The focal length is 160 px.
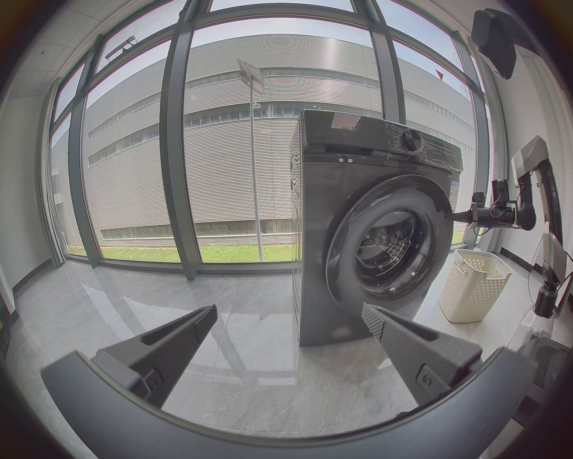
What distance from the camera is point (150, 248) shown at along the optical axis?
1095 millimetres

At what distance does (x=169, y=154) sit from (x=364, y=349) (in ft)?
4.698

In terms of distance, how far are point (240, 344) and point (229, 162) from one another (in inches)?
40.06

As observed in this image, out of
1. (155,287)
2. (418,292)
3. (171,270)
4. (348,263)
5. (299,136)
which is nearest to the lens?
(299,136)

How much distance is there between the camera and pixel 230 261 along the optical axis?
1149 millimetres

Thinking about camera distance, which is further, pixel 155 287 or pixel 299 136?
pixel 155 287

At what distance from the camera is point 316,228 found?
0.379 meters

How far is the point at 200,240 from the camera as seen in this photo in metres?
1.082

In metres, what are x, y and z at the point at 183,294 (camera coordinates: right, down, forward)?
(-0.674, 0.436, 0.869)

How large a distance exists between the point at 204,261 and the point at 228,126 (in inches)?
39.41

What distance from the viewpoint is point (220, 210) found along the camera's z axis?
1016 mm

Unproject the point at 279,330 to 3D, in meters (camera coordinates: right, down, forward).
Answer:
(-0.030, 0.485, 0.658)

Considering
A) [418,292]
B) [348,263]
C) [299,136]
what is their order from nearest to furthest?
[299,136], [348,263], [418,292]

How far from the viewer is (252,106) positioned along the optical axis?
0.801 metres

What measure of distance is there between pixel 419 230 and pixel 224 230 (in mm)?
1101

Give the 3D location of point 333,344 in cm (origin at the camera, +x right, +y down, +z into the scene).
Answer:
(20.8, 50.4, 56.6)

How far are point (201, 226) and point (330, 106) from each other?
1.207 metres

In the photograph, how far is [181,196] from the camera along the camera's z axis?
0.889 meters

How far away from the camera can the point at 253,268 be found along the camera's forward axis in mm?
1103

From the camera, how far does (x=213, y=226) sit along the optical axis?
105.3 cm

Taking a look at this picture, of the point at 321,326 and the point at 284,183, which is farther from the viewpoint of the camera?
the point at 284,183

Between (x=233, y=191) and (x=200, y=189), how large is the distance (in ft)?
0.776

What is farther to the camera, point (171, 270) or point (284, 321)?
point (171, 270)
